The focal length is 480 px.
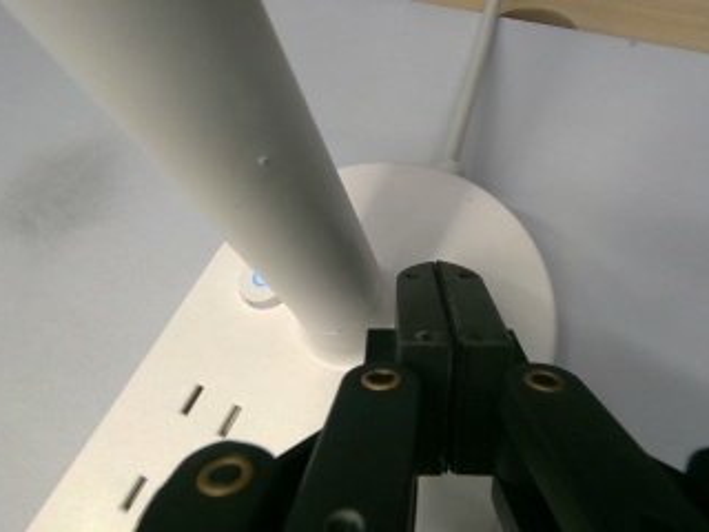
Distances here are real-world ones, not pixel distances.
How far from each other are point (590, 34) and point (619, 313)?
12.2cm

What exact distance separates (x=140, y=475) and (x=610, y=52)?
21.5cm

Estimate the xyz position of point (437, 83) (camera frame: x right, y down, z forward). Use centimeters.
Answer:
(3.6, -7.8, 20.4)

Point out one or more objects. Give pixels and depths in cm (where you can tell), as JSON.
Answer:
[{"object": "white cord", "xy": [470, 89]}, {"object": "small glowing blue button", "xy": [260, 282]}, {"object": "stem", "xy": [249, 167], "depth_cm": 6.2}]

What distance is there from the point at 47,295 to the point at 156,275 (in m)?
0.049

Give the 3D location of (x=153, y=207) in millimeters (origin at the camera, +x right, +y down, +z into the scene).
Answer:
(-86, -25, 212)

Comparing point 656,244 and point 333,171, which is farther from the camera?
point 656,244

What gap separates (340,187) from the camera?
3.17 inches

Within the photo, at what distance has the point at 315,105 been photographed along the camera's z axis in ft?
0.713

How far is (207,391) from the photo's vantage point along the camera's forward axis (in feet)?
0.425

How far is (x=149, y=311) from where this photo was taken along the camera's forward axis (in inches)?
7.34

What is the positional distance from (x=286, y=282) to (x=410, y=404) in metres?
0.036

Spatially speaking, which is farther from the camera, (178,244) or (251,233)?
(178,244)

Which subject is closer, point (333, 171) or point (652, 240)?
point (333, 171)

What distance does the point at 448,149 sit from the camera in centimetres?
17.3

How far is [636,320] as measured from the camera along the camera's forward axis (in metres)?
0.135

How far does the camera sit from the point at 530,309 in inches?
4.53

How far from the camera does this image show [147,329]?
7.21 inches
